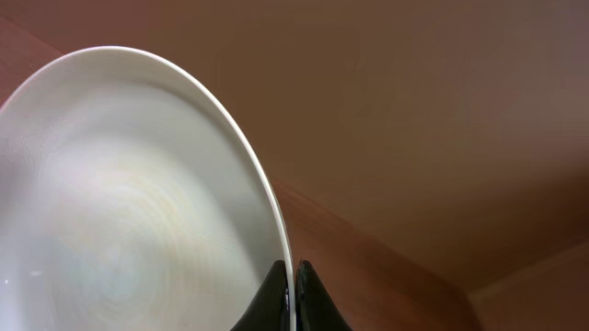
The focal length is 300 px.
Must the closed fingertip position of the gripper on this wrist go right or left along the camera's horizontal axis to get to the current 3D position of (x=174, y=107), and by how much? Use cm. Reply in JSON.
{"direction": "left", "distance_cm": 5.0}

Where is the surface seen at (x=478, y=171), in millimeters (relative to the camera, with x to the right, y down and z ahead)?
(390, 15, 621)

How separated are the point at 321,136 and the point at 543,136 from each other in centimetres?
42.3

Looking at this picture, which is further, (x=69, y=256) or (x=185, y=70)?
(x=185, y=70)

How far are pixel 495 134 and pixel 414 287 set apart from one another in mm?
399

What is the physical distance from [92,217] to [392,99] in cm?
50.8

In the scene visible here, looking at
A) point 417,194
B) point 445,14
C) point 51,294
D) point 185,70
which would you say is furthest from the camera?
point 417,194

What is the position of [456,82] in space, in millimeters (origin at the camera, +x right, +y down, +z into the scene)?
(286, -142, 513)

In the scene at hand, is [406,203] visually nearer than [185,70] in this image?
No

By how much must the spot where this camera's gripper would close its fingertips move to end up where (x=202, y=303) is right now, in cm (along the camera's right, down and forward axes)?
(-3.5, 2.0, 2.2)

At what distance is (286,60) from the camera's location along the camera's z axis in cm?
50.8

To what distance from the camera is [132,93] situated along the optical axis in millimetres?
132

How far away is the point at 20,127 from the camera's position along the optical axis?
13.7 cm

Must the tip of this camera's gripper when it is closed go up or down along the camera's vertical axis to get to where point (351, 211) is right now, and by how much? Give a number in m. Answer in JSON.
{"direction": "down", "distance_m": 0.075}

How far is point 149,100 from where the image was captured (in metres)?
0.13

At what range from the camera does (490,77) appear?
1.656ft

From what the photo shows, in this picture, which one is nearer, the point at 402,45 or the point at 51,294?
the point at 51,294

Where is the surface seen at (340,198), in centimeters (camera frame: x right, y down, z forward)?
(11.2, 7.7, 68.3)

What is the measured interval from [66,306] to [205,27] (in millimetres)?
456

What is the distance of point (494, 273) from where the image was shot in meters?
0.82

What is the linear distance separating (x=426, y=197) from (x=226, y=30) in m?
0.54

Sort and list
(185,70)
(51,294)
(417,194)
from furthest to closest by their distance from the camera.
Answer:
(417,194) > (185,70) > (51,294)

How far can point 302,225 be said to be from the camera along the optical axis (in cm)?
61.1

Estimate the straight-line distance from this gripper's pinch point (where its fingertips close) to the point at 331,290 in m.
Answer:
0.48

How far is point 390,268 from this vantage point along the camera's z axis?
0.71 meters

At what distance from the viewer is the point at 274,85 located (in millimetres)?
536

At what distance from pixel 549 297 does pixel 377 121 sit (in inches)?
24.58
